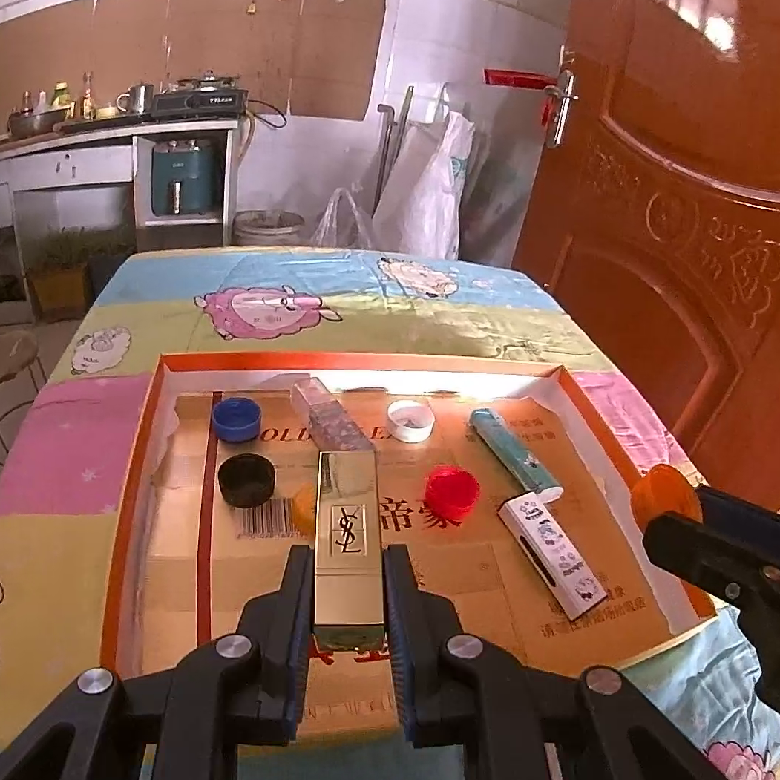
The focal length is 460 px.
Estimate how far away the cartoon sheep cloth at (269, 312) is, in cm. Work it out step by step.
True size ~ 11.7 cm
Opposite edges: (205, 314), (333, 312)
Size in the image = sqrt((333 - 205)**2 + (314 - 312)**2) = 128 px
Distance from the camera = focal length * true size / size in the image = 460 * 11.7 / 128 = 42.0 cm
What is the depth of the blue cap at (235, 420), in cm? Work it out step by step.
True size ~ 3.0 cm
Opposite edges: (212, 420), (261, 420)
Size in the image = 261 - 212 = 49 px
Distance from the camera = focal length * true size / size in the image = 460 * 3.0 / 49 = 28.2 cm
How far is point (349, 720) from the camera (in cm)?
16.3
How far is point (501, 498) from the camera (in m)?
0.260
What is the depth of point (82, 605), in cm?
17.8
